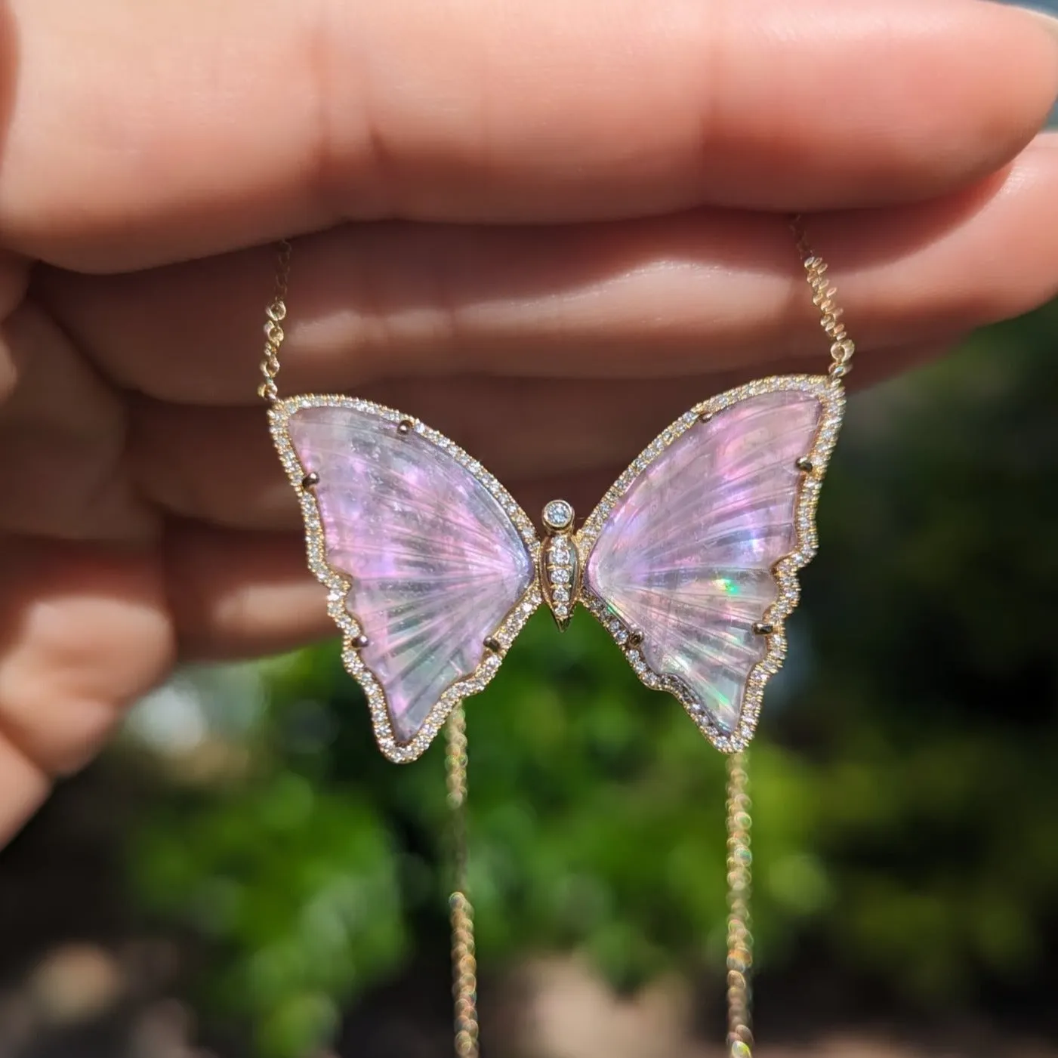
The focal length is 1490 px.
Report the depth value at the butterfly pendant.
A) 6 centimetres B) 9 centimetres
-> B
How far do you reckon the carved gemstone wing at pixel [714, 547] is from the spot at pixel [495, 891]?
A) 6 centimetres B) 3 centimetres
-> A
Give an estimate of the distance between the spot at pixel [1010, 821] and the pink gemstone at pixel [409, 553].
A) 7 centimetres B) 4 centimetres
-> A
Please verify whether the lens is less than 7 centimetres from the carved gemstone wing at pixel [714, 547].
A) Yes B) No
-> B
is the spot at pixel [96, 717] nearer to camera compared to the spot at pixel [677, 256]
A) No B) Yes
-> A
